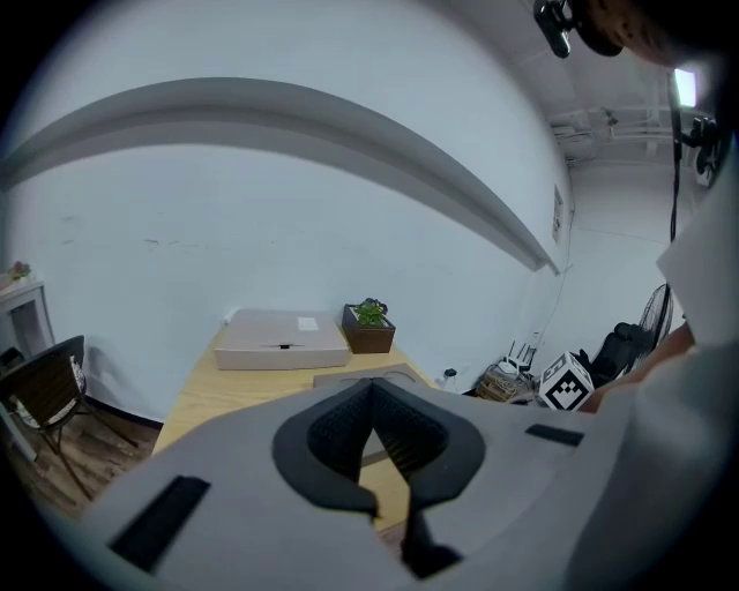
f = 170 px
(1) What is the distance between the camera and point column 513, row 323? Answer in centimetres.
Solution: Around 141.5 cm.
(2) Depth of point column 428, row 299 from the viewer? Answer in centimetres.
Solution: Around 84.7 cm.
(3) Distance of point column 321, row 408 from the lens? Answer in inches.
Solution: Around 2.8 in.
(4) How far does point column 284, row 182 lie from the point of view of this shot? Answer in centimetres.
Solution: Around 47.1 cm.
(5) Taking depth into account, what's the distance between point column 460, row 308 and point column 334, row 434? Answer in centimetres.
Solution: Around 105.5 cm.
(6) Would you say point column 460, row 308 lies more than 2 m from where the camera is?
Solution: No.
